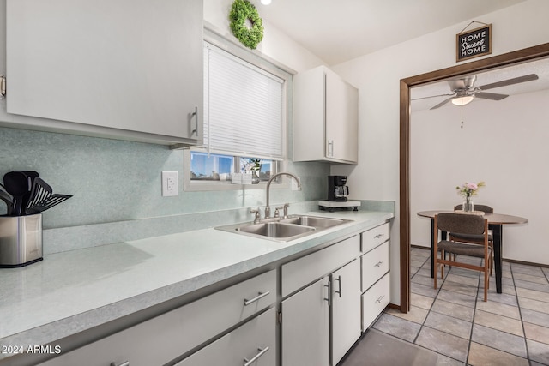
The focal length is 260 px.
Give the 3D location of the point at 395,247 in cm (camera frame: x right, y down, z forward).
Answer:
(112, 60, 244)

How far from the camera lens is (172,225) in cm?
140

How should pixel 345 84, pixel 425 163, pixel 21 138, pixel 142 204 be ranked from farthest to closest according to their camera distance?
pixel 425 163
pixel 345 84
pixel 142 204
pixel 21 138

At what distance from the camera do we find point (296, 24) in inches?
83.0

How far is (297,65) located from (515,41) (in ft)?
5.28

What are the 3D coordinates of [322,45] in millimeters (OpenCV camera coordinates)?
(454, -1285, 2447)

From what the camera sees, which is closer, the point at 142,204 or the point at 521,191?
the point at 142,204

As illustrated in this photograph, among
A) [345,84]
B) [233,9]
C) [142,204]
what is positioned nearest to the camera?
[142,204]

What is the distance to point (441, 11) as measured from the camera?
1967 millimetres

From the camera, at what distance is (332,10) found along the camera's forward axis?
1944mm

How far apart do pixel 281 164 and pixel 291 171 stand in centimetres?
12

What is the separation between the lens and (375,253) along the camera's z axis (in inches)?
83.0

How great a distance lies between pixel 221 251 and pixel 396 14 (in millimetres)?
2159

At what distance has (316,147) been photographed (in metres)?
2.19

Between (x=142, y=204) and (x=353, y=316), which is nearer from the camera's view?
(x=142, y=204)

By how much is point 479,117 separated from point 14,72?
5.22 metres

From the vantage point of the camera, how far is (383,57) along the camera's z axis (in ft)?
8.22

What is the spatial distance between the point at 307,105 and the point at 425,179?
134 inches

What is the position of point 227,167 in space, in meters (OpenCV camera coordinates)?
(-0.34, -0.11, 1.89)

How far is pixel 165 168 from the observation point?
1.43m

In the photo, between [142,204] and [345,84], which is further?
[345,84]

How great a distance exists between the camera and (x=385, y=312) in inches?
93.7

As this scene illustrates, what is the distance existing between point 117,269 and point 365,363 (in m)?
1.67
